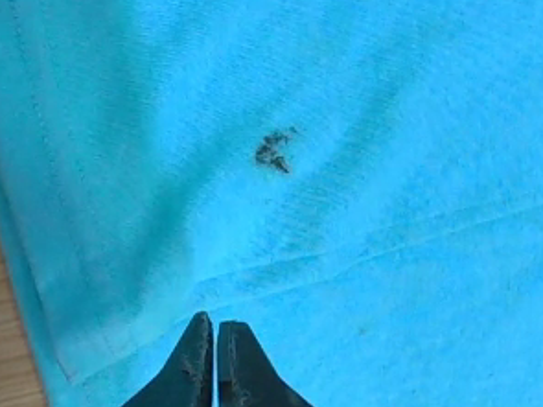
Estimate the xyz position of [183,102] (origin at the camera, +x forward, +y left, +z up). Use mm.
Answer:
(178, 22, 25)

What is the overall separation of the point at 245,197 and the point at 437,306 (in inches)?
2.70

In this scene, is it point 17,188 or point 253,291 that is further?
point 253,291

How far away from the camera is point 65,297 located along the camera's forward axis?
186mm

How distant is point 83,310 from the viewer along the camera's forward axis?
0.188 m

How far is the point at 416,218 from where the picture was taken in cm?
20.3

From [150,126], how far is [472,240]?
97 mm

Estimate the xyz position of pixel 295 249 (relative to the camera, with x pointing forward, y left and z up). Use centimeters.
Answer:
(19.7, -0.6, -1.3)

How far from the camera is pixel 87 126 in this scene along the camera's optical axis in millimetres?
175

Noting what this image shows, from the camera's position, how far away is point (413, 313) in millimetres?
213

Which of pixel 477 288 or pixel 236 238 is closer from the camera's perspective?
pixel 236 238

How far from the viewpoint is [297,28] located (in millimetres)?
180

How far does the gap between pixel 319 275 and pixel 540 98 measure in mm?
77

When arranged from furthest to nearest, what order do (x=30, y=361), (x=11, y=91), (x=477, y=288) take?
1. (x=477, y=288)
2. (x=30, y=361)
3. (x=11, y=91)

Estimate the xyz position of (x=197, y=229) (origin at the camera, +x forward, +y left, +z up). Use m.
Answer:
(0.189, 0.019, -0.007)

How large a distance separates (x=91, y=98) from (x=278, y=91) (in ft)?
0.152

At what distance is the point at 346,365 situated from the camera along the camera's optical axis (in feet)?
0.701

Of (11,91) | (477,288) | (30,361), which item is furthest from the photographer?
(477,288)

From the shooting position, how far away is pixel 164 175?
0.183 meters

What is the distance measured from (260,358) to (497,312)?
121mm

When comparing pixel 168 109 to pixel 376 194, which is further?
pixel 376 194

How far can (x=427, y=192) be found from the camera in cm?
20.2

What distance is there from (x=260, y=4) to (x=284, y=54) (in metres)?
0.013
